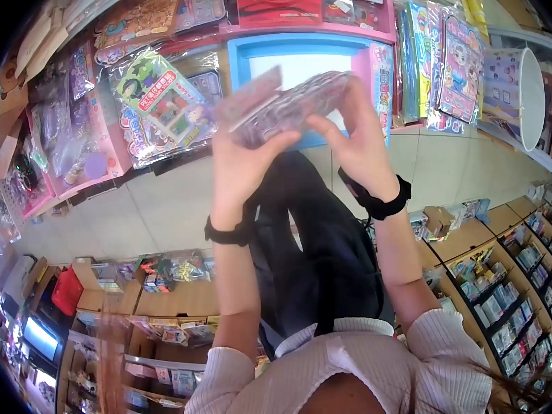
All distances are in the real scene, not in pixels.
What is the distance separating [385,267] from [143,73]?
434 mm

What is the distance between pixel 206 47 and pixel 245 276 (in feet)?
1.060

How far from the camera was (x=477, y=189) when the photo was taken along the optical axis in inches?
52.44

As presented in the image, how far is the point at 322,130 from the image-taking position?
196 millimetres

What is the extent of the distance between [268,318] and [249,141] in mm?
363

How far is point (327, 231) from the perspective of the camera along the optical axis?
53.3 centimetres

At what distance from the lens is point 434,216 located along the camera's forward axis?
1249mm

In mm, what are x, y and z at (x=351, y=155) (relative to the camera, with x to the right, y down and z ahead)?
(71, -49, 188)

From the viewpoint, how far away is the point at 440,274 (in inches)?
44.82

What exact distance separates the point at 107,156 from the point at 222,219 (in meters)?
0.216

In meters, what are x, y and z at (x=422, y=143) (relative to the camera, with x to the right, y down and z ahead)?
(0.946, -0.428, 1.104)

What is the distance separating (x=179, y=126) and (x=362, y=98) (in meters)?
0.232

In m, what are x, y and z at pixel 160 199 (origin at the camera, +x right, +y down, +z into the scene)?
(-0.811, -0.060, 1.341)

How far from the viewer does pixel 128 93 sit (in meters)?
0.193

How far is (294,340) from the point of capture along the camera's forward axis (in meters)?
0.350

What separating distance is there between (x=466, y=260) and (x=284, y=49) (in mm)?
1997

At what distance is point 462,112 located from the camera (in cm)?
21.1

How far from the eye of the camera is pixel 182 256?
1.279 metres
